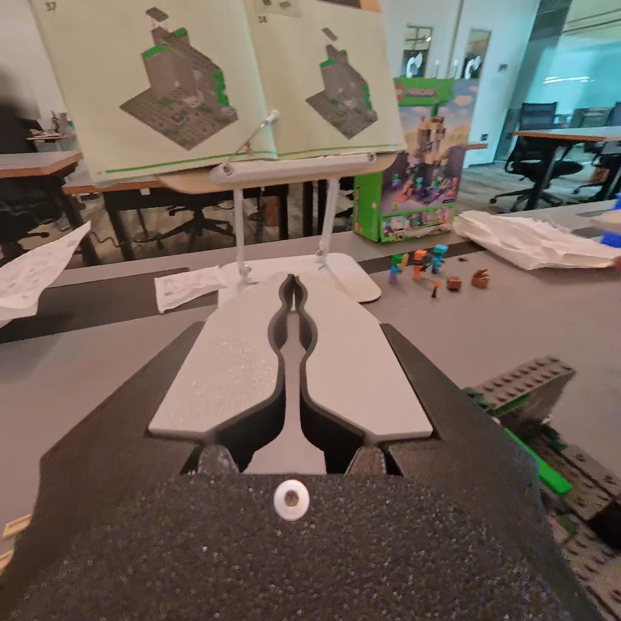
Give me the depth of point column 241, row 1. (Unit: centimeters)
=> About 28.7 cm.
Give me the depth of point column 307, row 508. (Unit: centimeters)
=> About 5.0 cm.
Give me the depth of point column 522, row 36. (Unit: centimeters)
=> About 456.1 cm.
